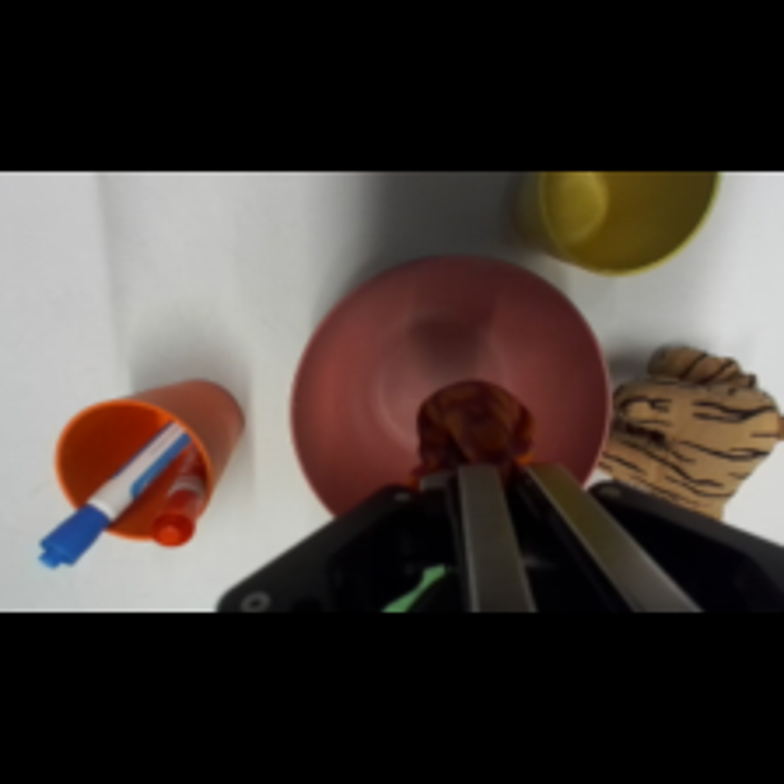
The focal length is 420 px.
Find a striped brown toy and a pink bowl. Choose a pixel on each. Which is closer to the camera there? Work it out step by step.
Striped brown toy: at (691, 435), depth: about 23.2 cm
Pink bowl: at (414, 330), depth: about 27.4 cm
Comparison: 23.2 < 27.4
Answer: striped brown toy
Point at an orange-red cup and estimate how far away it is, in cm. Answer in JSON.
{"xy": [103, 435], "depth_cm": 23.8}
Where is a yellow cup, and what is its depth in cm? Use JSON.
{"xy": [596, 222], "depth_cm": 25.9}
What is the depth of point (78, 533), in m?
0.205
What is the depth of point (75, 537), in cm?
20.3
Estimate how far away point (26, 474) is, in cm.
30.1
